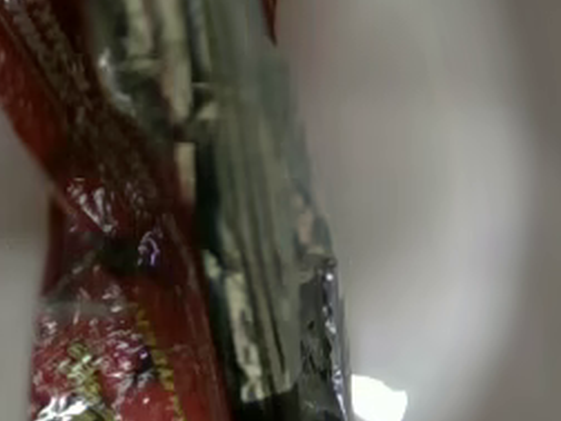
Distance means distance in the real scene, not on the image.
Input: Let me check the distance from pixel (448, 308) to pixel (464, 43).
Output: ~0.039 m
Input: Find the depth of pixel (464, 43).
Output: Somewhere near 0.101 m.
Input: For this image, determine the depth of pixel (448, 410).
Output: I'd estimate 0.114 m.
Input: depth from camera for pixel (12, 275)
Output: I'd say 0.109 m.
